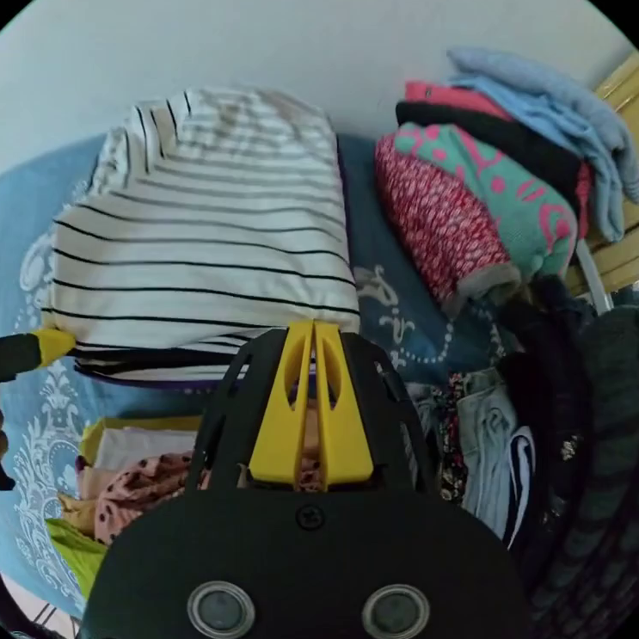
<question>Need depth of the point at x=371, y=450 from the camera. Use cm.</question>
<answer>It's roughly 6.3 cm from the lens.</answer>
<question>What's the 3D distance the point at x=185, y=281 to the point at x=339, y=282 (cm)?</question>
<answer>11.4 cm</answer>
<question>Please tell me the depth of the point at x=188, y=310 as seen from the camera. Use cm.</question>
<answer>Around 15.3 cm.</answer>
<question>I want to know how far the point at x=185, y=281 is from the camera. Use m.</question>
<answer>Estimated at 0.157 m.</answer>
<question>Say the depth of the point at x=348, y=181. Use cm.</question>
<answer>Maybe 42.6 cm.</answer>
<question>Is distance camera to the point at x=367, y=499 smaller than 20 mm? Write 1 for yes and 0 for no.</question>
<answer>0</answer>
